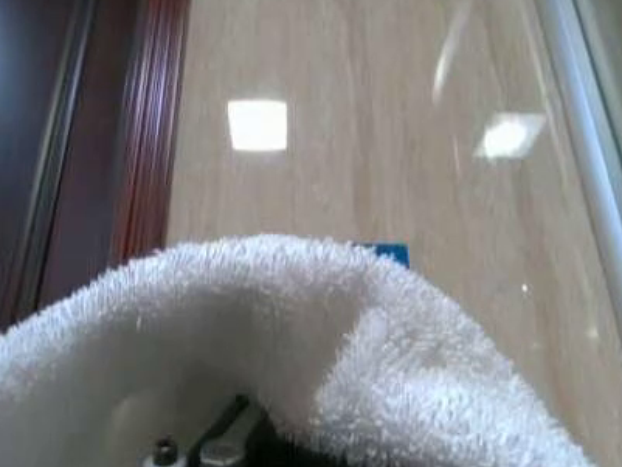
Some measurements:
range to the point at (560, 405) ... 54 cm
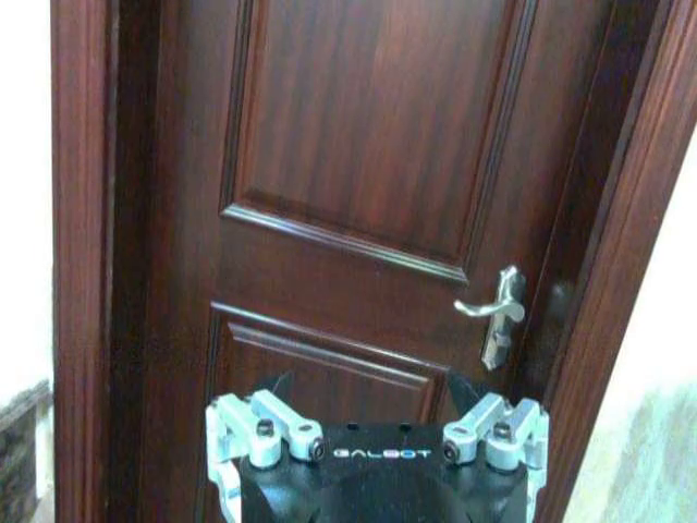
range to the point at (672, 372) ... 55 cm
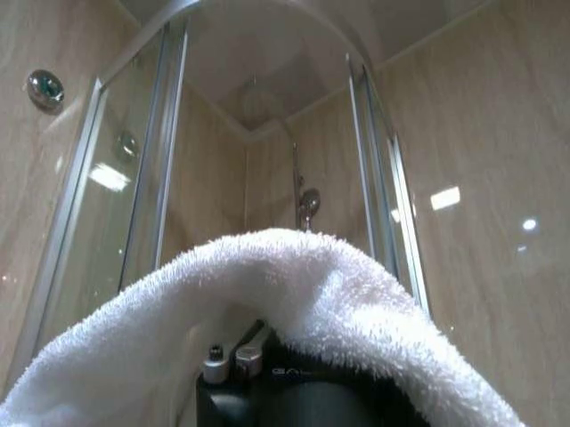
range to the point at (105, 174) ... 96 cm
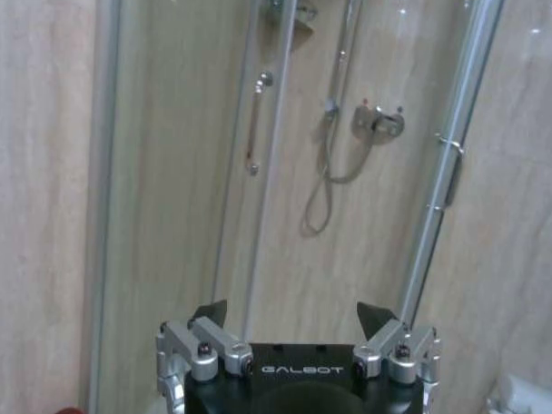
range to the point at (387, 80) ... 124 cm
